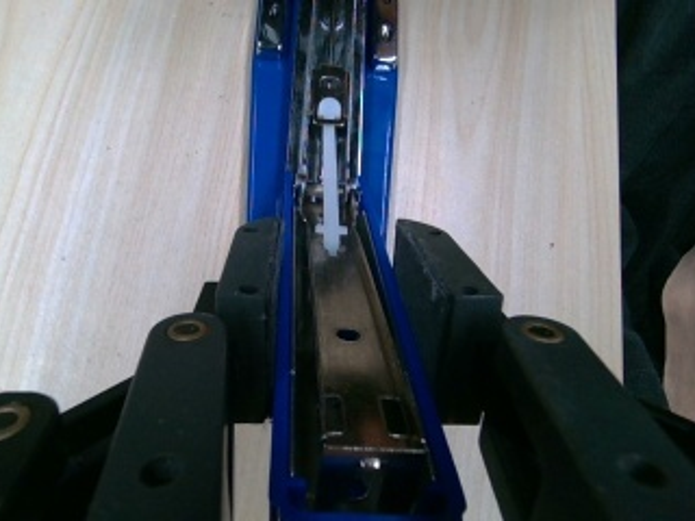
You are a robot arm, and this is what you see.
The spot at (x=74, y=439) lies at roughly 6cm from the camera.
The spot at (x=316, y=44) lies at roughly 17cm from the camera.
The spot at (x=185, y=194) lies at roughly 17cm from the camera.
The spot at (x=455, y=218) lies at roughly 18cm from the camera.
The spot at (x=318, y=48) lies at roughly 17cm from the camera.
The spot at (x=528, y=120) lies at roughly 20cm from the camera.
